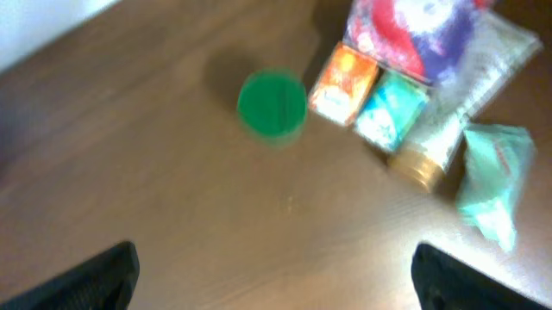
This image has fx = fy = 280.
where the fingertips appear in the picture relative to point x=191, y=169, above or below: Below
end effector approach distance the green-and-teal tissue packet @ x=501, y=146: 20 centimeters
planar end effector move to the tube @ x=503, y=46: Right: 24 centimeters, then up: 5 centimeters
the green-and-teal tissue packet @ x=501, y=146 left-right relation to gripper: Right
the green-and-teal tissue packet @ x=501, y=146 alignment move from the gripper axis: Right: 24 centimeters, then down: 4 centimeters
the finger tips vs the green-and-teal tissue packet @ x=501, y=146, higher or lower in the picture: Lower
